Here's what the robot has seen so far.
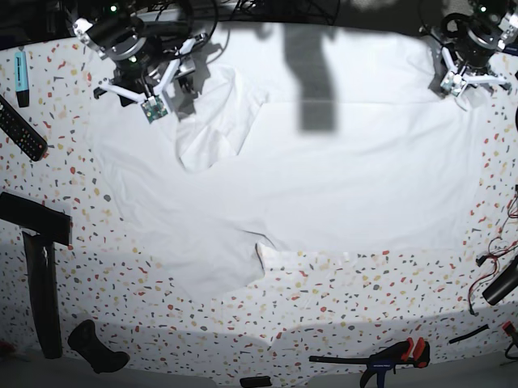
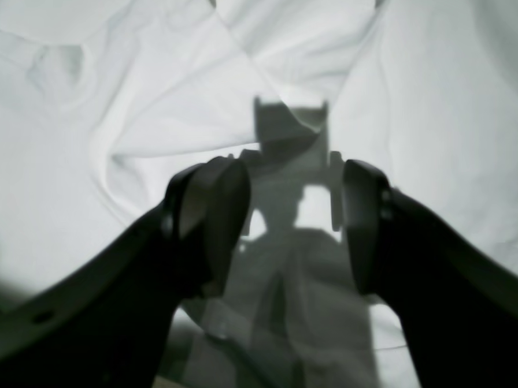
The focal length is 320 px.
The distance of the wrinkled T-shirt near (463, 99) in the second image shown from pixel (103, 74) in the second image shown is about 18.7 cm.
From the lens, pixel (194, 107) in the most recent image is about 16.1 cm away.
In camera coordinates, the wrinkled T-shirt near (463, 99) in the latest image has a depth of 16.5 cm.
